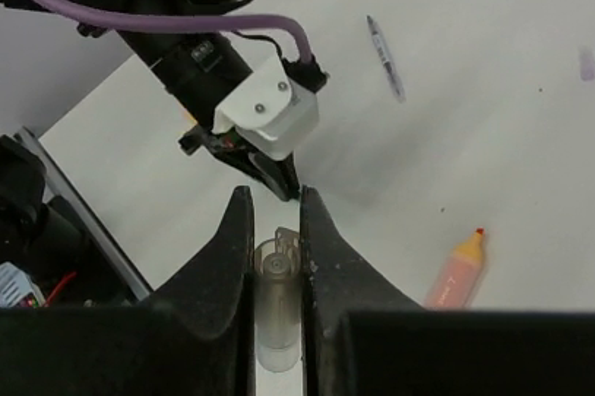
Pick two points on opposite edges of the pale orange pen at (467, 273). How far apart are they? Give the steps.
True size ≈ 2.6 cm
Endpoints: (445, 263), (480, 280)
Size in the image = √((480 − 445)² + (280 − 263)²) = 39 px
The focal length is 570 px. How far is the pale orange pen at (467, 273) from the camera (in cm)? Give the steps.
Distance = focal length × true size ÷ size in the image = 570 × 2.6 ÷ 39 = 38.0 cm
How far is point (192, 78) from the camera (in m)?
0.395
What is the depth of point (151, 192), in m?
0.607
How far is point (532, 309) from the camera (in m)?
0.367
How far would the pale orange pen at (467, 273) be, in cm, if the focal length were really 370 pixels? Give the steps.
Distance = focal length × true size ÷ size in the image = 370 × 2.6 ÷ 39 = 24.7 cm
